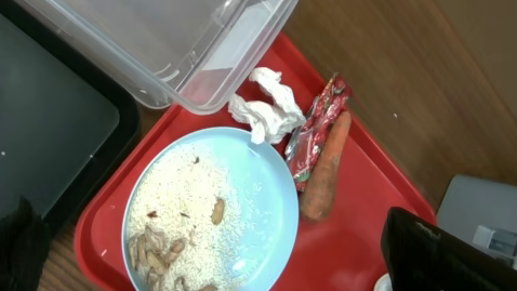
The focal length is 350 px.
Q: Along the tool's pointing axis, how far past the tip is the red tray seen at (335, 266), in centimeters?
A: About 21.9cm.
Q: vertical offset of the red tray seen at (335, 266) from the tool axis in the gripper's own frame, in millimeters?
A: 290mm down.
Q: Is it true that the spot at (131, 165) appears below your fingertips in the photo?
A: No.
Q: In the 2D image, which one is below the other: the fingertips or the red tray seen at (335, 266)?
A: The red tray seen at (335, 266).
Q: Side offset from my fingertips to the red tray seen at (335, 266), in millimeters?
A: 144mm to the right.
